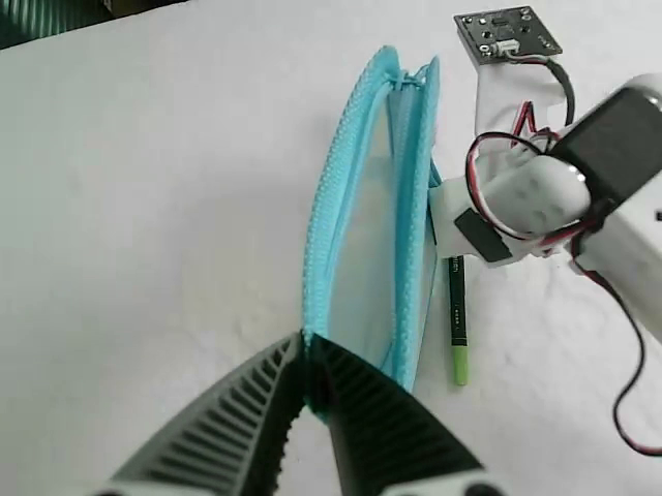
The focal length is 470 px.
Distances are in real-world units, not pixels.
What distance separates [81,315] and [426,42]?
0.357 m

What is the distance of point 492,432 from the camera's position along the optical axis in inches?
12.04

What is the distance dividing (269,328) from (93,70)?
27.6cm

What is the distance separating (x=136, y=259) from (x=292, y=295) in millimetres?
125

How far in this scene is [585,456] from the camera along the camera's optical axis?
0.296 meters

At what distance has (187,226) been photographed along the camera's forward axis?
363 millimetres

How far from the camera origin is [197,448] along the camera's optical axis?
8.5 centimetres

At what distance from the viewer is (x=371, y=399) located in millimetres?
97

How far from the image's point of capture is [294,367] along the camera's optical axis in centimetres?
11.4

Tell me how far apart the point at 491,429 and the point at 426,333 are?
7.3 centimetres

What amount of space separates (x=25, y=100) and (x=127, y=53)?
0.321ft

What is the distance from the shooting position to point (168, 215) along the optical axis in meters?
0.367

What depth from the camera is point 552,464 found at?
0.298 m

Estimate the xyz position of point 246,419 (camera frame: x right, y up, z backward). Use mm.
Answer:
(-17, -33, -92)

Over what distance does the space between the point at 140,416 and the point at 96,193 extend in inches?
7.03

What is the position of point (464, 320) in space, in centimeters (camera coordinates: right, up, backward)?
(9.2, -4.9, -32.1)

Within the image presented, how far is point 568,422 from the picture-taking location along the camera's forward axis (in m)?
0.301

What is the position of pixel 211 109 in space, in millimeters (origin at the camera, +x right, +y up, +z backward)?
(-100, 118, -392)
